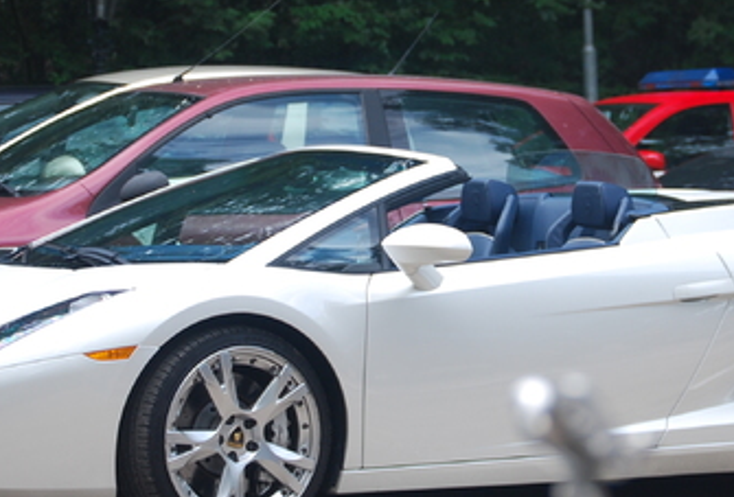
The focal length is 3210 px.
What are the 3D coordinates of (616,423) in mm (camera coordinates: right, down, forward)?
(850, 597, 10926)

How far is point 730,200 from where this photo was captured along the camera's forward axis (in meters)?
12.1

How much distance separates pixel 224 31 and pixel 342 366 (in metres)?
29.9

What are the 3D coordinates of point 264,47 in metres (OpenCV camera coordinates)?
(-1.34, -2.63, 41.86)

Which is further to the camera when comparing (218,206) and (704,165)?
(704,165)

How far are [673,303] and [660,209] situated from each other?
1003mm

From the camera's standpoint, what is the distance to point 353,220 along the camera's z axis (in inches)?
436

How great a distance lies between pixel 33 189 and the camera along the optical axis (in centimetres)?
1480

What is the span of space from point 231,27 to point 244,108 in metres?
24.5

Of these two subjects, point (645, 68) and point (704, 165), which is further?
point (645, 68)

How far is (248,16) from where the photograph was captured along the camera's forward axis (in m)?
40.0

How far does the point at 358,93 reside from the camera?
15.7 m

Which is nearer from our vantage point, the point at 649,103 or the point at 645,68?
the point at 649,103

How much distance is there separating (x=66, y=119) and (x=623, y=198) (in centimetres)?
505

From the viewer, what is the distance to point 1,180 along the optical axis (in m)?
15.3

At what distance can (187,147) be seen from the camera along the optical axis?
14913 millimetres

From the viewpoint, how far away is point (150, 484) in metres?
9.91

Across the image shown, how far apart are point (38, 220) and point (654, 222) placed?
3678 mm

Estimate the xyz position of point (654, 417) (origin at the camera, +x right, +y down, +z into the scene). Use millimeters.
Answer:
(988, 581, 11040)

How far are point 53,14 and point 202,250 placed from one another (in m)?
32.5

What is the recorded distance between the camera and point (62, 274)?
10.5 meters

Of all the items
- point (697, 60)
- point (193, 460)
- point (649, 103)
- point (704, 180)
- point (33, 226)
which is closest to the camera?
point (193, 460)

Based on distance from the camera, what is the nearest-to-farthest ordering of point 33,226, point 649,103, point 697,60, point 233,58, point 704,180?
point 33,226 → point 704,180 → point 649,103 → point 233,58 → point 697,60
